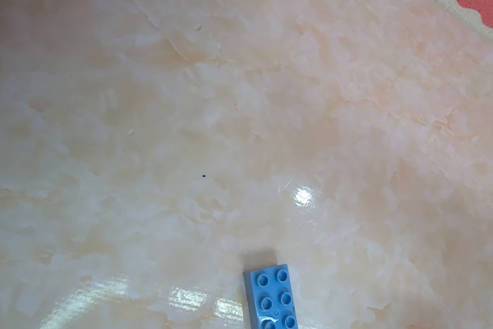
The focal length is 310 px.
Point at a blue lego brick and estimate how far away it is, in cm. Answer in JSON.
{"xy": [274, 324], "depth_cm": 22.5}
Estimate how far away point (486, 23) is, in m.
0.482
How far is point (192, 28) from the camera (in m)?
0.281
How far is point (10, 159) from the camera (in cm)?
20.6
